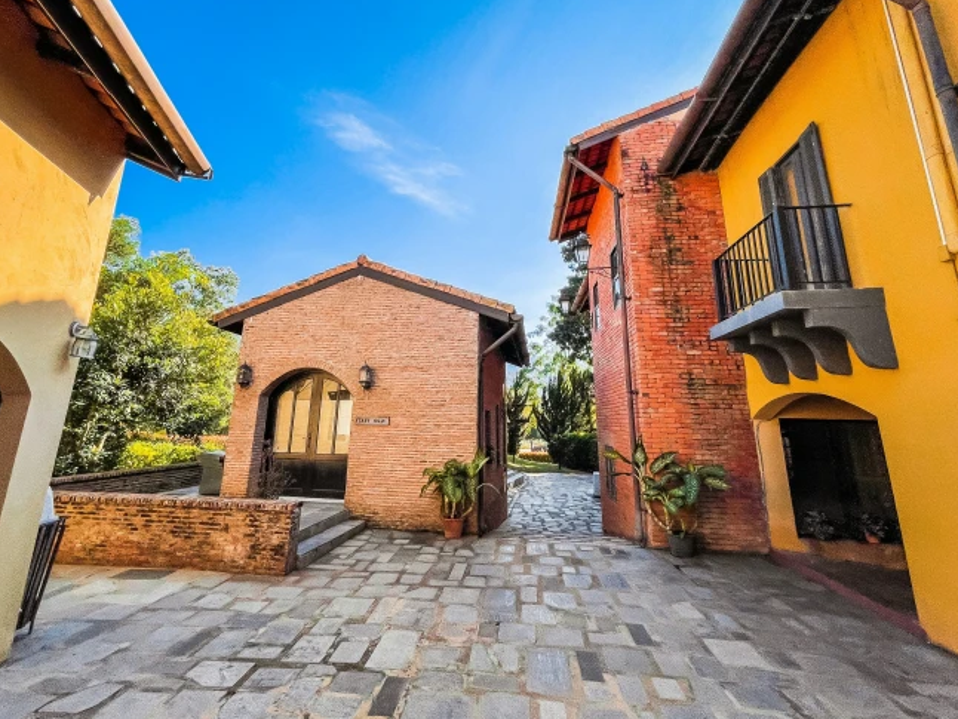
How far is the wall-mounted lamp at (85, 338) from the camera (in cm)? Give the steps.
Edges: (81, 323), (81, 360)
Actual span ≈ 31.6 cm
Apparent span = 360 - 323 = 37 px
Focal length ≈ 440 px
Depth = focal length · actual span / apparent span = 440 · 31.6 / 37 = 375.8 cm
